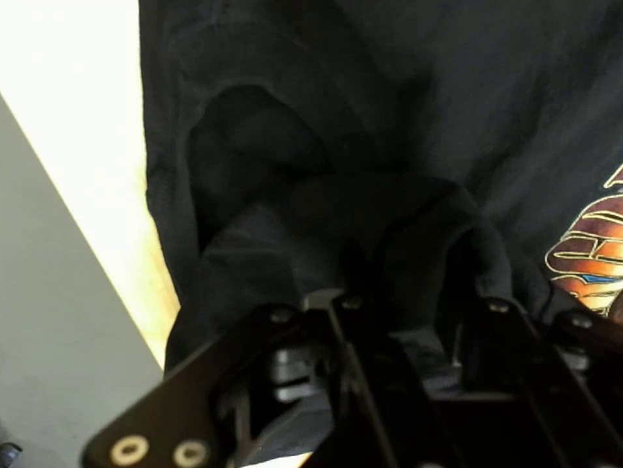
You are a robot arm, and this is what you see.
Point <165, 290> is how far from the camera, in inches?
It's about 11.1 inches away.
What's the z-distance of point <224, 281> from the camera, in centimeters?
The depth is 20.0 centimeters.
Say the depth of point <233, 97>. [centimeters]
About 18.1 centimeters from the camera.
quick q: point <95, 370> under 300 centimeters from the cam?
yes
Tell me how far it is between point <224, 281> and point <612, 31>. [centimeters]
Around 16.2 centimeters.
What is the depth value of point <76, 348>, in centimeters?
183.2 centimeters or so.
